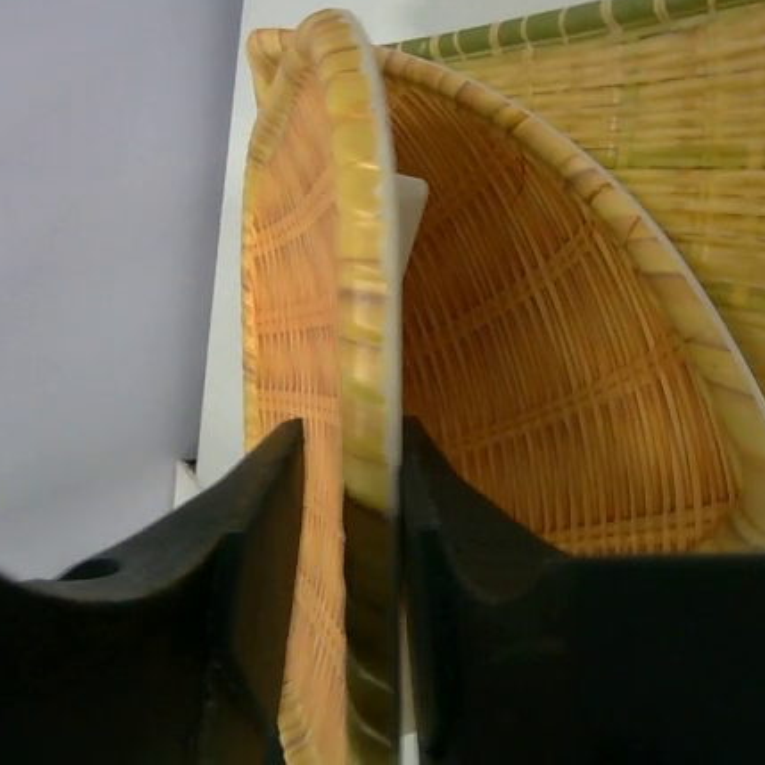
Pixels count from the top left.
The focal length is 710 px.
In the gripper's forward direction, the gap from the tips to the green-edged square plate at pixel [692, 88] measures 7.8 cm.
With the gripper as reference, the green-edged square plate at pixel [692, 88] sits to the right.
